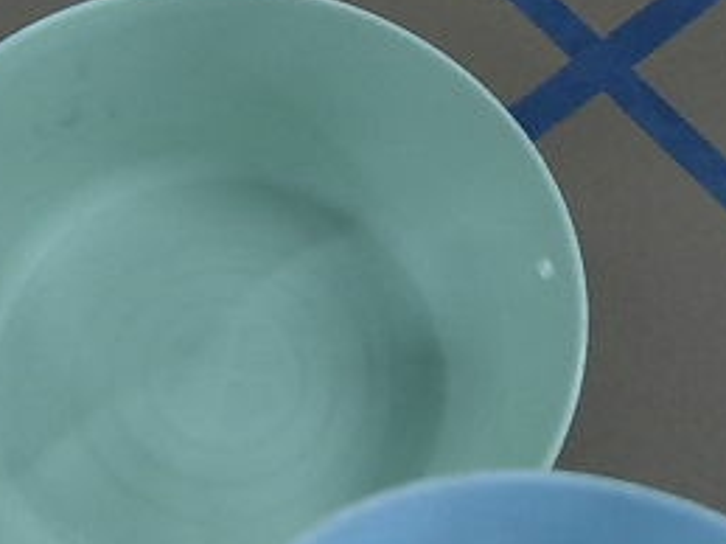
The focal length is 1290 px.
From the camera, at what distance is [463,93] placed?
0.761 ft

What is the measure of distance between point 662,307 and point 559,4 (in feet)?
0.254

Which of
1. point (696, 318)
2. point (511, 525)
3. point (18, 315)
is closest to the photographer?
point (511, 525)

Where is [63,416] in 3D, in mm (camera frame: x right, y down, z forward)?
(-54, 26, 237)

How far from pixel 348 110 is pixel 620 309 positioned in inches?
2.81

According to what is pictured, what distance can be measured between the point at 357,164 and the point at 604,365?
0.065m

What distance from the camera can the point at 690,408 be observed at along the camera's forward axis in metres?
0.260

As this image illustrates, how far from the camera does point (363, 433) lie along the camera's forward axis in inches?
9.62

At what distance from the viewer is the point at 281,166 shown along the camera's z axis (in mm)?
256

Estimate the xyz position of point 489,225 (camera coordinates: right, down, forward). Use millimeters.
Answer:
(23, -9, 238)

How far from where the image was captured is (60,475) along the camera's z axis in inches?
9.18

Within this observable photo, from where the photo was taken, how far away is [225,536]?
233 mm

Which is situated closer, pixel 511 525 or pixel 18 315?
pixel 511 525

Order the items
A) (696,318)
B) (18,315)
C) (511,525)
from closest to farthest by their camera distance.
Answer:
(511,525) < (18,315) < (696,318)

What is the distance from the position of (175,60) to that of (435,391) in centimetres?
7.9

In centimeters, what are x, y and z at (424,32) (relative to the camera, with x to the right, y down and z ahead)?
(1.4, -5.4, 29.0)

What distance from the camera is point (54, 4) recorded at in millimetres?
281

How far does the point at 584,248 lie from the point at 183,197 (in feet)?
0.277

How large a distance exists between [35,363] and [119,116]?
4.8 centimetres

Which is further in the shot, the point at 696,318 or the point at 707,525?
the point at 696,318

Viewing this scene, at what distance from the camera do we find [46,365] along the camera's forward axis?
240mm

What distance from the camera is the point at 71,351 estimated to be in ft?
0.794
